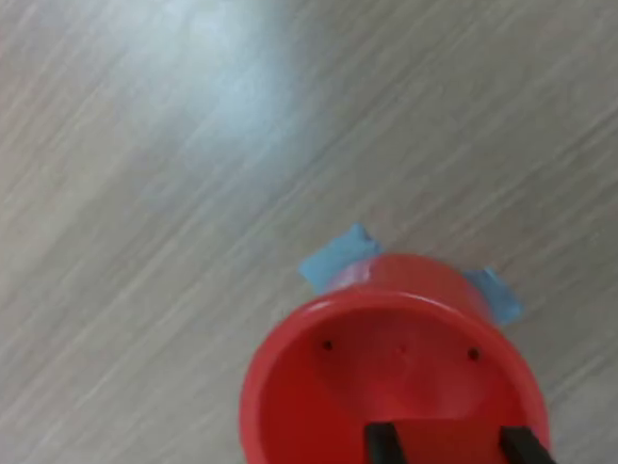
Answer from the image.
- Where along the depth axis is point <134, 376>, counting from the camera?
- About 30.0 centimetres
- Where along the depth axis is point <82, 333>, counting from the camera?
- About 30.0 centimetres
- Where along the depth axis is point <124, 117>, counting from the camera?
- About 27.2 centimetres
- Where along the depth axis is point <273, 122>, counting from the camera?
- About 26.0 centimetres
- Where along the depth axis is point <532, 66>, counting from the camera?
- About 23.7 centimetres
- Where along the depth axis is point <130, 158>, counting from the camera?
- About 27.6 centimetres
